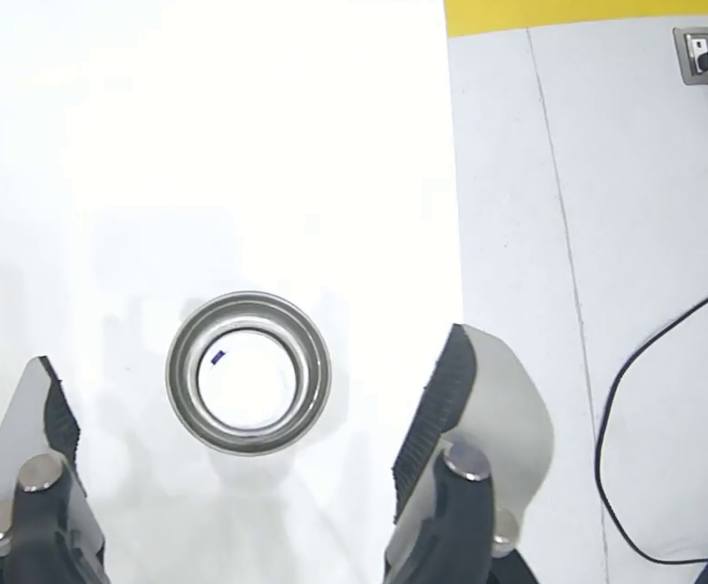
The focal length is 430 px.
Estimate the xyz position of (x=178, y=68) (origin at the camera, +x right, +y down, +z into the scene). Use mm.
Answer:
(-80, -103, 193)

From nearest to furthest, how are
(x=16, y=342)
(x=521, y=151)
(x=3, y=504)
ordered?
(x=3, y=504) → (x=16, y=342) → (x=521, y=151)

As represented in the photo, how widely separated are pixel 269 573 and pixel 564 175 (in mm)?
913

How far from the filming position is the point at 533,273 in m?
0.896

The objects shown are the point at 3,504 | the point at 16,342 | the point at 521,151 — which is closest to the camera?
the point at 3,504

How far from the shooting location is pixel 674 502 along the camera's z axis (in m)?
0.934

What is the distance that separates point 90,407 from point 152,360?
1.43 inches

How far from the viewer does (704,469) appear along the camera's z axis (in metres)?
0.951

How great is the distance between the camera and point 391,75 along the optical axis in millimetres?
213

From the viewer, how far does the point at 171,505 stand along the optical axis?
0.186m

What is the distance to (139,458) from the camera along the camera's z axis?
0.603 ft

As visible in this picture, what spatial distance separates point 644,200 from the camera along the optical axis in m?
0.949

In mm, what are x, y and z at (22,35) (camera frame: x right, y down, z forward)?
(-152, -121, 179)

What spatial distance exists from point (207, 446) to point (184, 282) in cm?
7.5

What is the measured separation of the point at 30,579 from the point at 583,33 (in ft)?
3.791

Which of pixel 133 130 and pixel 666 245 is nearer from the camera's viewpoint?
pixel 133 130

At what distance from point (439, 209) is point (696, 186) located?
1.006 meters

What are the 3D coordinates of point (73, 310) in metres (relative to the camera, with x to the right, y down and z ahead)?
(-0.128, 0.009, 0.180)

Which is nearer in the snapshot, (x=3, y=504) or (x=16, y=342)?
(x=3, y=504)

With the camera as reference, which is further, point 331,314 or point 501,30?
point 501,30

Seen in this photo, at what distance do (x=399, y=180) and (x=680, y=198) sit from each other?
983 millimetres

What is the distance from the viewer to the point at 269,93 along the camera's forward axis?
20.1 centimetres

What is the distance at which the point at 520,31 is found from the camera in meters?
0.919
